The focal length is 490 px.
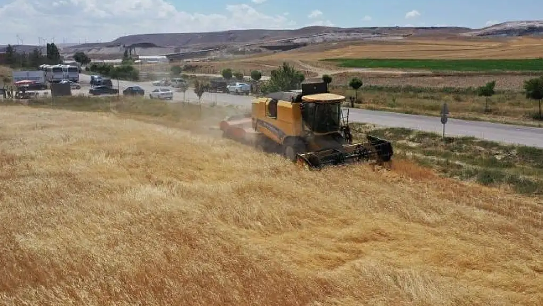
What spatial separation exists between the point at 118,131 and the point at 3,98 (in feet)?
99.6

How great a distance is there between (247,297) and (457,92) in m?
45.2

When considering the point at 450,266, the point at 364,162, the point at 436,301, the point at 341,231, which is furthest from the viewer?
the point at 364,162

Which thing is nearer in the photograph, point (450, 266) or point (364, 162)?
point (450, 266)

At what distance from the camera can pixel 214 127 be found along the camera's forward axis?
91.1ft

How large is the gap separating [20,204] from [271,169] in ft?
24.6

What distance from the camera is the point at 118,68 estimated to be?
7751 cm

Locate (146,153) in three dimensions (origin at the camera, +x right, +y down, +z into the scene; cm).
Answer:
(-484, 0, 1921)

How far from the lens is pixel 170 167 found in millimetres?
16892

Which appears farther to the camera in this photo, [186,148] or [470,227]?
[186,148]

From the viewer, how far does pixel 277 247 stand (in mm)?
10079

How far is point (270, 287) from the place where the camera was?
27.5 ft

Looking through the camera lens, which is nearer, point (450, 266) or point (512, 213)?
point (450, 266)

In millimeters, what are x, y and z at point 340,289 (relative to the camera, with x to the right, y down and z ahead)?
(1169, 2301, 8313)

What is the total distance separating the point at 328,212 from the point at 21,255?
683 cm

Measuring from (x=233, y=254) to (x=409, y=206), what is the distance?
529 centimetres

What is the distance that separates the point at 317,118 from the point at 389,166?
10.5 ft

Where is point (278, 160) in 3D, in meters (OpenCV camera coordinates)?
(0.24, 0.27, 17.78)

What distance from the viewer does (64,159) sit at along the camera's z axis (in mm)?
18076

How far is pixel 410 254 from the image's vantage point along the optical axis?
9768 mm

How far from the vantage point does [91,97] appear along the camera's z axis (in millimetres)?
44153

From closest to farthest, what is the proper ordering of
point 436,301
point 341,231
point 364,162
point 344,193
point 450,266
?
point 436,301, point 450,266, point 341,231, point 344,193, point 364,162

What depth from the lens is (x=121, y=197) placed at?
13281 millimetres
